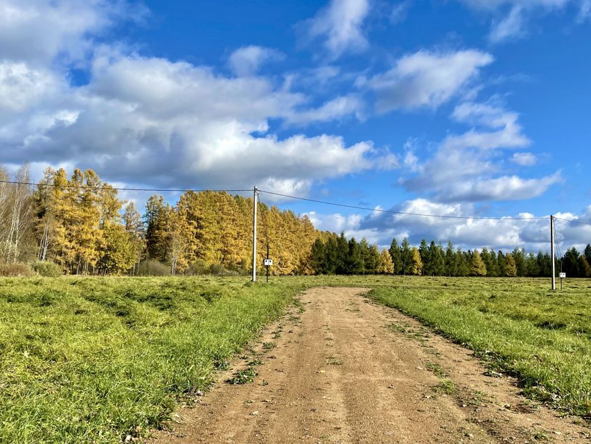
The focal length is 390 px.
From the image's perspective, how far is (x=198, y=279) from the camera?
3286 cm

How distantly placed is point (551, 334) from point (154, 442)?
40.7ft

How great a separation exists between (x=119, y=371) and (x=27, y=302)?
28.6 ft

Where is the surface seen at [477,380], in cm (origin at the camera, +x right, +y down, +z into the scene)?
(340, 298, 744)

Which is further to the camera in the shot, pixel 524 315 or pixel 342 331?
pixel 524 315

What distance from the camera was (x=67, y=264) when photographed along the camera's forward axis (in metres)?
53.3

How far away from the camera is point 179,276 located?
44.1 m

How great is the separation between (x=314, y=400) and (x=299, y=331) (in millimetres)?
6167

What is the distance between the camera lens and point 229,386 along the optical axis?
6.92 meters

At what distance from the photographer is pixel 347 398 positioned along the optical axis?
20.4ft

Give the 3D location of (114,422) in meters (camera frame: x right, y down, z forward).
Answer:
(-2.30, 2.55, 4.96)

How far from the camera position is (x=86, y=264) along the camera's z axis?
5451cm

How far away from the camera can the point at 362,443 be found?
4.67 m

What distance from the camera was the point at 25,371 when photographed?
671 cm

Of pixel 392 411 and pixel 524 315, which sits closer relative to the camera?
pixel 392 411

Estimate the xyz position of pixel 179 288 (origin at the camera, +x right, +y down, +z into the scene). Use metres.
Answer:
(-6.27, 3.61, 21.12)

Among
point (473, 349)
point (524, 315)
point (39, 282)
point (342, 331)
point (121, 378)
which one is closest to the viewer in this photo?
point (121, 378)

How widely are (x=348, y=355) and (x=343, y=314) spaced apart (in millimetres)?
7410

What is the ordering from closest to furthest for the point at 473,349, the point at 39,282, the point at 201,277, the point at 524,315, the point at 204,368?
1. the point at 204,368
2. the point at 473,349
3. the point at 524,315
4. the point at 39,282
5. the point at 201,277

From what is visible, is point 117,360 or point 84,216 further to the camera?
point 84,216

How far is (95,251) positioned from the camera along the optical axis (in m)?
49.2

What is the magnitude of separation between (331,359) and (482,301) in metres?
18.0

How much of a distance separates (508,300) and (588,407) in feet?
70.5
